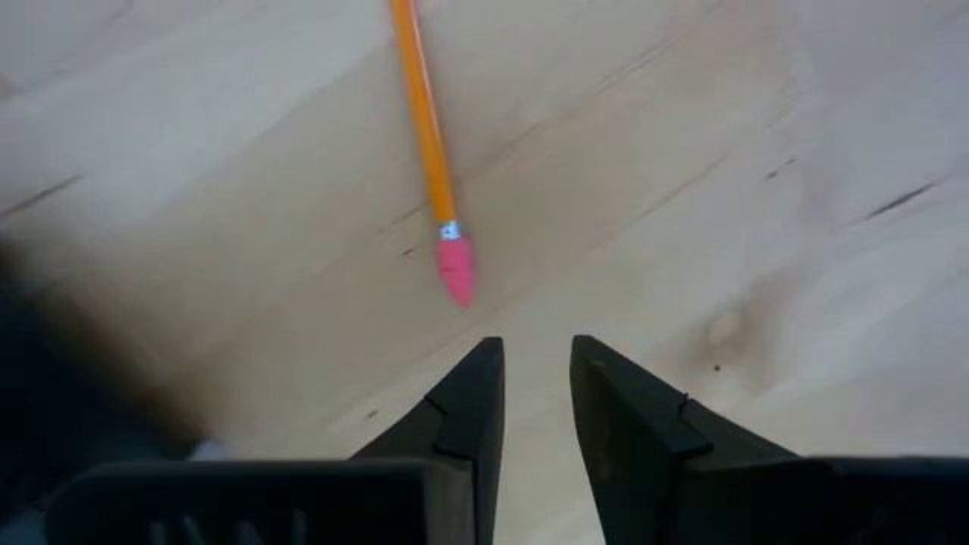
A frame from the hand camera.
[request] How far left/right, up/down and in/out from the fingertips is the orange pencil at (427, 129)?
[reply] 2.9 centimeters left, then 4.7 centimeters up, then 6.4 centimeters forward
